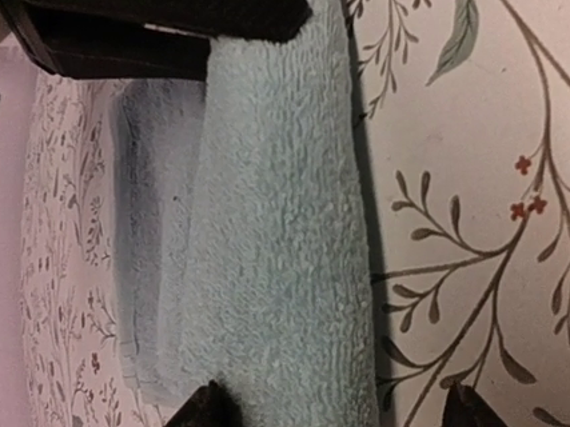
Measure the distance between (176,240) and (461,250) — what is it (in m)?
0.126

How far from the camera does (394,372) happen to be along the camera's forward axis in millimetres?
119

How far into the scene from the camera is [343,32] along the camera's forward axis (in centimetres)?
12.4

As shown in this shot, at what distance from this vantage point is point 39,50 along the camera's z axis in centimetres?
13.6

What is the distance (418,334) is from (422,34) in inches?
3.35

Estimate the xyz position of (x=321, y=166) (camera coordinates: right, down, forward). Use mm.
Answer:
(9, -12, 110)

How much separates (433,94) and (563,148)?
0.041 meters

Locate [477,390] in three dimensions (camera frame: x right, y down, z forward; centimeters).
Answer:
(4.6, 4.5, 10.0)

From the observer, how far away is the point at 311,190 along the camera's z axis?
0.355 feet

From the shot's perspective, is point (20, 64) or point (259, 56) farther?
point (20, 64)

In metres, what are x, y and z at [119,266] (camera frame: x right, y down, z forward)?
(-0.094, 0.031, 0.248)

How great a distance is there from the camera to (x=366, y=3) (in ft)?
0.453

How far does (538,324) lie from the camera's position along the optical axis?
0.091 metres

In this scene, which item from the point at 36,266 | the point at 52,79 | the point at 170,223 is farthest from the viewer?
the point at 52,79

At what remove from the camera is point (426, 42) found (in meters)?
0.120

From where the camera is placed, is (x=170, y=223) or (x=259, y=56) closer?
(x=259, y=56)

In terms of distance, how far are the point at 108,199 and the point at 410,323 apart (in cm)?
23.6

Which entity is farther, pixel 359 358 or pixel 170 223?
pixel 170 223

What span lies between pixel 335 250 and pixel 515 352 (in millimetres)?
50

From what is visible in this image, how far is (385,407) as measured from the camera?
0.120 meters

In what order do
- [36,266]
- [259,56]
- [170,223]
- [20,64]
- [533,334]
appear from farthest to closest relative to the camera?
[20,64], [36,266], [170,223], [259,56], [533,334]

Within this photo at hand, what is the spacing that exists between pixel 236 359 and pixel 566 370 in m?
0.075

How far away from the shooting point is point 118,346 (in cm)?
26.2
